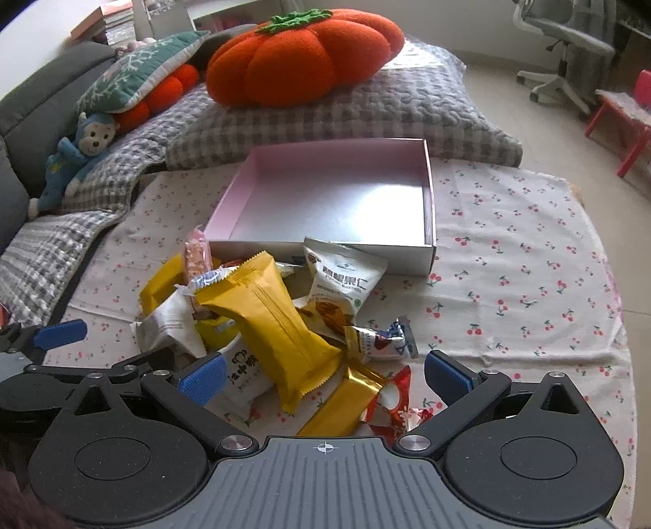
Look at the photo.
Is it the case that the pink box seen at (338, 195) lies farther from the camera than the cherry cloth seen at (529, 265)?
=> Yes
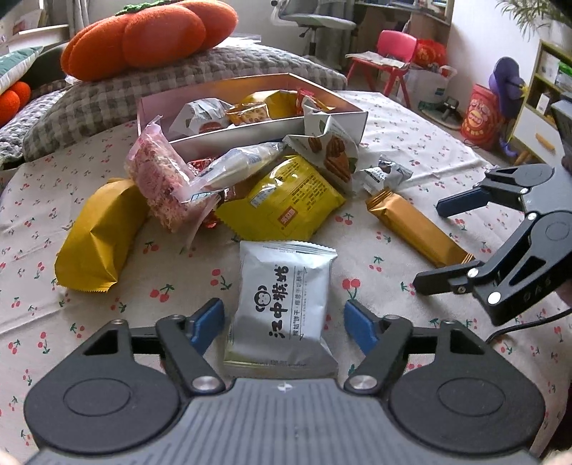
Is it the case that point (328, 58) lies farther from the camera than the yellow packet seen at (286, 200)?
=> Yes
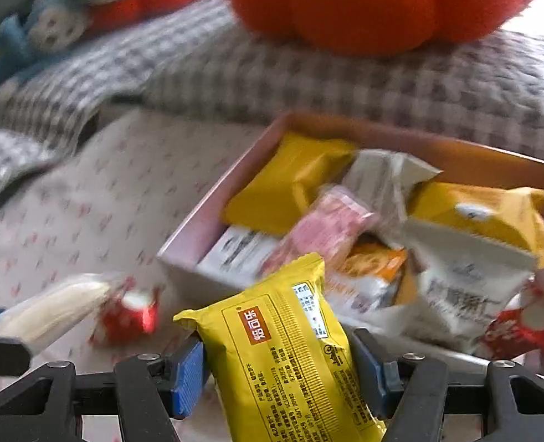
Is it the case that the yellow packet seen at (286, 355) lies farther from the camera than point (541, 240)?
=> No
